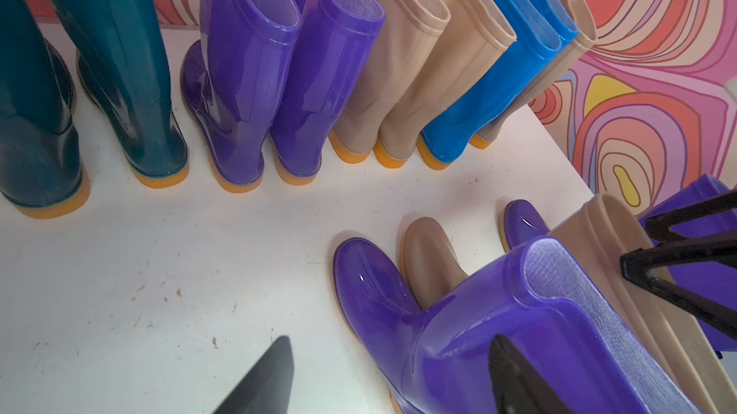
The glossy purple rubber boot located at (247, 8), left of the hand or right of it? Format: JSON
=> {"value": "left"}
Tell me how much farther the gripper must advance to line up with the glossy purple rubber boot located at (247, 8). Measure in m. Format: JSON
=> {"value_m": 0.170}
Looking down the gripper's axis, how far ahead of the tips is the paper-stuffed beige rubber boot located at (418, 15) in m? Format: JSON
=> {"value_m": 0.273}
You're trying to reach the paper-stuffed beige rubber boot located at (418, 15). Move left or right? Format: JSON
=> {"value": "right"}
